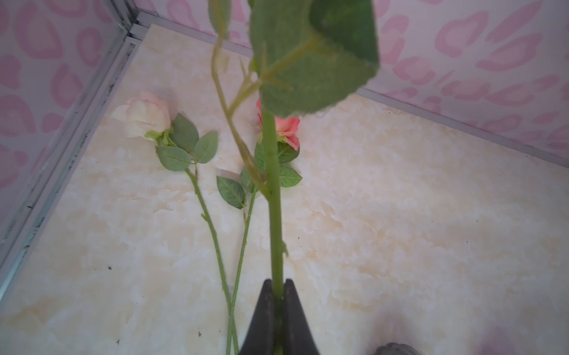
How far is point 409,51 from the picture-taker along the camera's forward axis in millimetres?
335

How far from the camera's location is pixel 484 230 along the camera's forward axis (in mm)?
366

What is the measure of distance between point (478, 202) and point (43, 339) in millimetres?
693

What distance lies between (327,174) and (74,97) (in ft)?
1.493

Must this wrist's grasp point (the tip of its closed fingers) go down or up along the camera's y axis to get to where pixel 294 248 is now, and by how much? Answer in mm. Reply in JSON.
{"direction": "down", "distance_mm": 52}

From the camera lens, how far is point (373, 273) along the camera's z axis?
1.038 feet

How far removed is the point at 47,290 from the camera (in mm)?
249

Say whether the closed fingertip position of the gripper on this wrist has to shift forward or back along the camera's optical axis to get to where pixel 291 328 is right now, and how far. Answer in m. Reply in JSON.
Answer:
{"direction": "back", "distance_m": 0.030}

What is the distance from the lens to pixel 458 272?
0.339m

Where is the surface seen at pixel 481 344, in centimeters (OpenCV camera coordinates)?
(32.6, 24.9, 31.6)

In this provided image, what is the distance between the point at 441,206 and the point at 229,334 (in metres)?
0.405

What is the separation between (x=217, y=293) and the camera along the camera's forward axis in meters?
0.276

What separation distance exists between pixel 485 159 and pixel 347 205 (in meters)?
0.324

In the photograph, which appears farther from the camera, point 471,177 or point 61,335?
point 471,177

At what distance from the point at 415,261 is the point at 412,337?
0.105 metres

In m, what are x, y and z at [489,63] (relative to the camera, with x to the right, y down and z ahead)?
(0.343, -0.172, 0.320)

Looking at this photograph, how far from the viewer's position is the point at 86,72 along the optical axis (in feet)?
1.161

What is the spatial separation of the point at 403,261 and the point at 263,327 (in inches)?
13.73

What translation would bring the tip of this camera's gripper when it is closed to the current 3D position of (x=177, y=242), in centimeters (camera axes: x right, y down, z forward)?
(-14.0, 3.5, 19.0)

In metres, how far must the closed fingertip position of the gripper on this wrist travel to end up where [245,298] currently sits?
0.220

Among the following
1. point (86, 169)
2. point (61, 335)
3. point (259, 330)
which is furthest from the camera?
point (86, 169)

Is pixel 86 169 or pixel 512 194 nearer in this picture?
pixel 86 169

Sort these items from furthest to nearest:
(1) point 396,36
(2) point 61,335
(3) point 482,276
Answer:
1. (3) point 482,276
2. (1) point 396,36
3. (2) point 61,335

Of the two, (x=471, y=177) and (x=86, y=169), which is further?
(x=471, y=177)

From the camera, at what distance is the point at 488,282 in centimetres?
34.3

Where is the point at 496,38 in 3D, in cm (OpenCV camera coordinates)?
(32.0, -18.9, 28.9)

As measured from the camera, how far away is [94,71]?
1.190ft
